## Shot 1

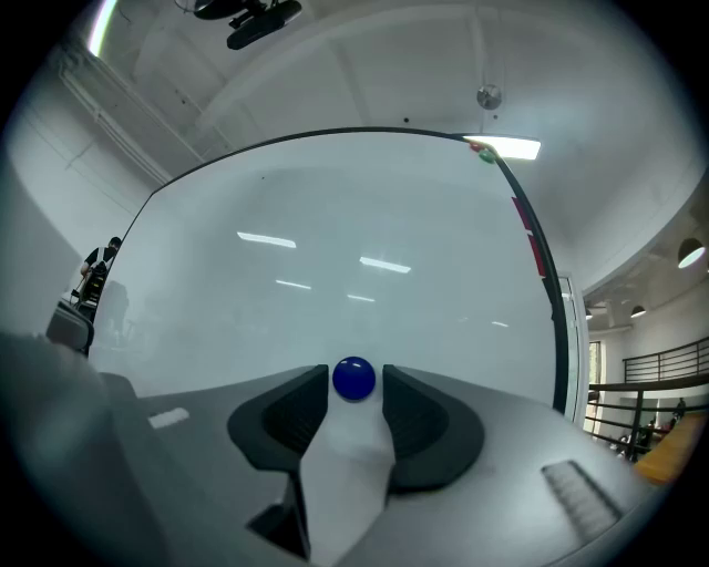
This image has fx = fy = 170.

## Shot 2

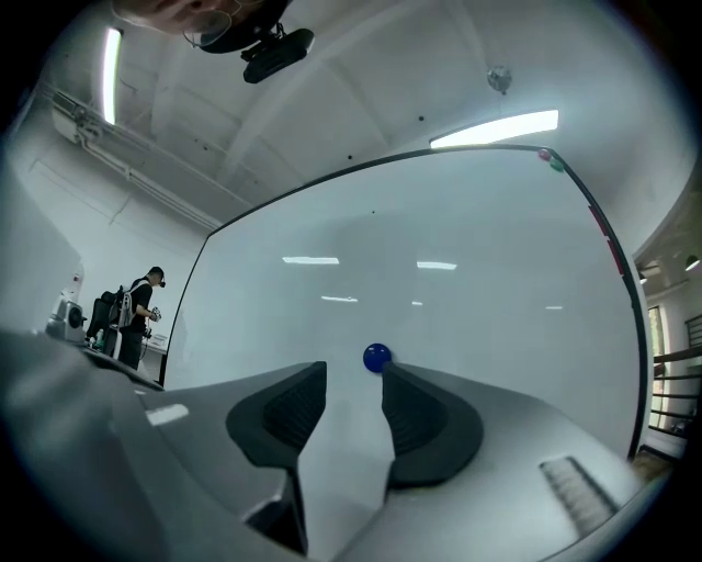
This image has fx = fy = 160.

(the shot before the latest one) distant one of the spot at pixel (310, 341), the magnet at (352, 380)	the spot at pixel (310, 341)
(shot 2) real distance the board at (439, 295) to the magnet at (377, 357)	9.0 cm
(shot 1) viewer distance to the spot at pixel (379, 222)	15.8 cm
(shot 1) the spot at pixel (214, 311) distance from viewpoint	14.0 cm
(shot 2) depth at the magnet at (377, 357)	15.6 cm
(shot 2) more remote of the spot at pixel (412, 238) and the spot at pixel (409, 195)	the spot at pixel (409, 195)
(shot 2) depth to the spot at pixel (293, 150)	200.2 cm
